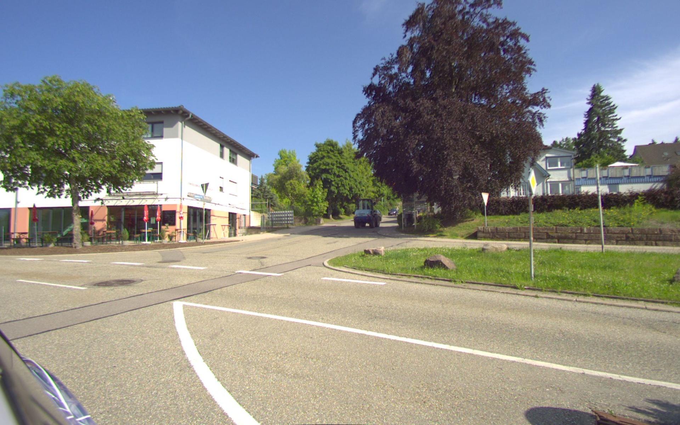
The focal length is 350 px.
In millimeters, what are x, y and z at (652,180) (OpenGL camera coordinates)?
(31301, 2922, -34747)

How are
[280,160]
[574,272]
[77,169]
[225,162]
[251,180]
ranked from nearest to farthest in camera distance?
[574,272] < [77,169] < [225,162] < [251,180] < [280,160]

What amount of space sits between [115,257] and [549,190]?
37106mm

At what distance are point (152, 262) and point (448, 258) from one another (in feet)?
36.7

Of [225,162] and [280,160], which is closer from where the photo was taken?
[225,162]

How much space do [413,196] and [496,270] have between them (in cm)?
1776

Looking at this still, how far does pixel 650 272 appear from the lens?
27.4 feet

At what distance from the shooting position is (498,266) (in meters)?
10.1

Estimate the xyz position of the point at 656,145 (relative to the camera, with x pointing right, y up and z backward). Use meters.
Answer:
(61.60, 12.18, -67.55)

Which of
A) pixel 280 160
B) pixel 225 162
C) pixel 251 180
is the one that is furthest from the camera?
pixel 280 160

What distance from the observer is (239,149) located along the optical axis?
33.6 meters

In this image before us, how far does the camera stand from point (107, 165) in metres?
17.1

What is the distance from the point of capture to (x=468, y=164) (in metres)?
23.6

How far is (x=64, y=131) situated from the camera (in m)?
15.8

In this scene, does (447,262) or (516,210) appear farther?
(516,210)

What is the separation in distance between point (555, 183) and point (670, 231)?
19261mm

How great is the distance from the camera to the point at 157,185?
24.4 meters

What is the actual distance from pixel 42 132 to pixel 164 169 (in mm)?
8362

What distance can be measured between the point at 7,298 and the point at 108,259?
9049 millimetres

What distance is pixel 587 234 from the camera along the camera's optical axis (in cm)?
1842

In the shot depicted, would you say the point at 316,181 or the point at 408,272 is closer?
the point at 408,272

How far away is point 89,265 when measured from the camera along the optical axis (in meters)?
13.2

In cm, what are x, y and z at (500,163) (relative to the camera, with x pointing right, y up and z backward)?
(1043, 294, -2220)
